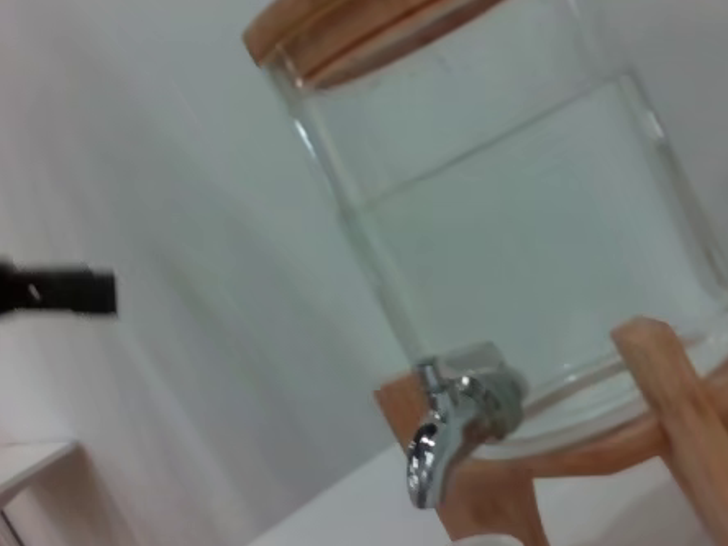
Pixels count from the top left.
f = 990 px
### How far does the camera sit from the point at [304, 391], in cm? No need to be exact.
about 103 centimetres

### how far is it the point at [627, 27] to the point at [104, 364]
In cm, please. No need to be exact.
about 103 centimetres

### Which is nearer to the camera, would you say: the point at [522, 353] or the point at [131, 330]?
the point at [522, 353]

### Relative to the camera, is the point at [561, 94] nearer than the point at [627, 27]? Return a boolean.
true

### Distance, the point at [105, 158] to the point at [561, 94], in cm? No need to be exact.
about 82 centimetres

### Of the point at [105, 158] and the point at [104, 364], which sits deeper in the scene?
the point at [104, 364]

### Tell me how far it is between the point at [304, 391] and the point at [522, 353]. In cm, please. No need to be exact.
about 63 centimetres

